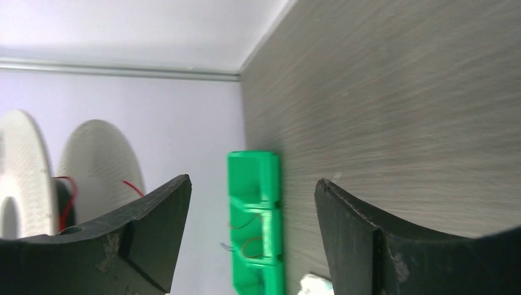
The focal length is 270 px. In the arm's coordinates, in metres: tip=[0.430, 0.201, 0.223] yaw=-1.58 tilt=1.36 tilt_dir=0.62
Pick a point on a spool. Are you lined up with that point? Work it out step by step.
Spool: at (48, 203)
Going straight down, the gripper lands at: (484, 175)
Offset right in the image ≈ -0.063 m
Offset up in the image ≈ -0.015 m
Image right, in the arm's axes = (cos(yaw), sin(yaw)) = (cos(-1.58), sin(-1.58)) = (-0.009, -1.000)
Image up, in the arm's axes = (-sin(yaw), cos(yaw)) = (1.000, -0.009)
Move = offset right * image right + offset up * image up = -0.063 * (-0.009, -1.000) + (-0.015) * (1.000, -0.009) = (-0.014, 0.063) m
Target = tip + move = (0.430, 0.201) + (-0.014, 0.063) = (0.416, 0.264) m
Distance to move = sqrt((-0.014)^2 + 0.063^2) = 0.065 m
Lined up (within 0.02 m)? 0.065 >= 0.02, so no
